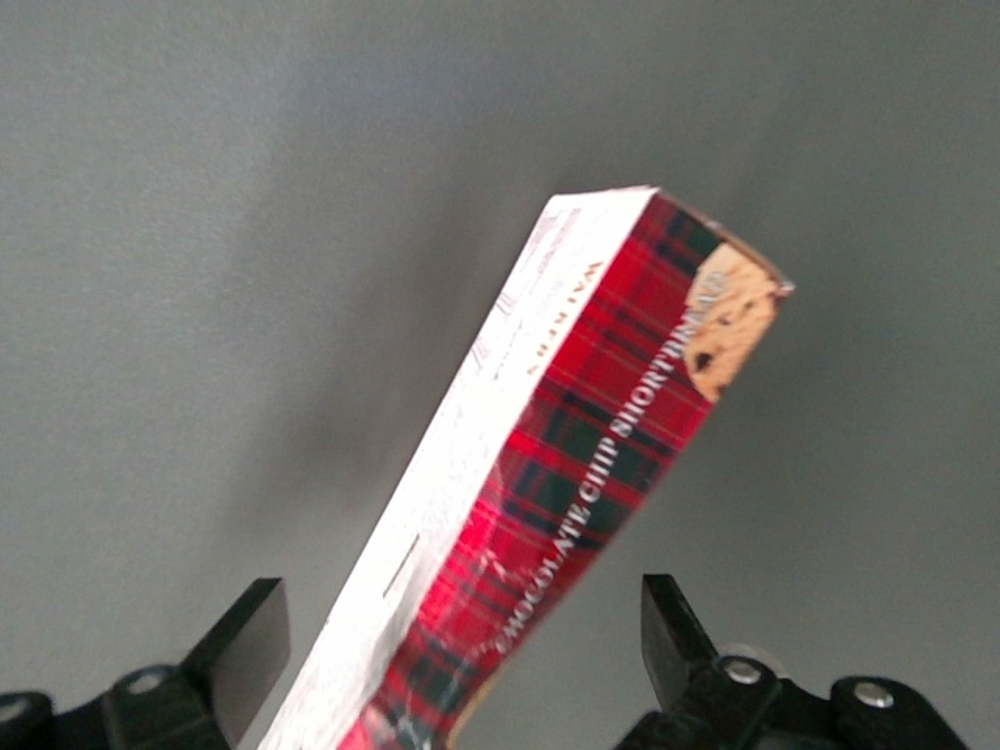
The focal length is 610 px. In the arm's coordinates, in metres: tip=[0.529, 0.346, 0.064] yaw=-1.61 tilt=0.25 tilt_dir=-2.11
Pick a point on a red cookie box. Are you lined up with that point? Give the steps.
Red cookie box: pixel (580, 485)
Spot straight below the gripper: (459, 577)
Gap right in the image ≈ 0.020 m
Gap up in the image ≈ 0.042 m
Image right, in the arm's axes = (cos(yaw), sin(yaw)) = (cos(-1.61), sin(-1.61)) = (-0.039, -0.999)
Image up, in the arm's axes = (-sin(yaw), cos(yaw)) = (0.999, -0.039)
Move = gap right * image right + gap up * image up = 0.020 * (-0.039, -0.999) + 0.042 * (0.999, -0.039) = (0.041, -0.022) m
New position = tip + move = (0.529, 0.346) + (0.041, -0.022) = (0.570, 0.324) m
Length of the move = sqrt(0.041^2 + (-0.022)^2) = 0.047 m
Lined up (within 0.02 m)? 0.047 >= 0.02, so no
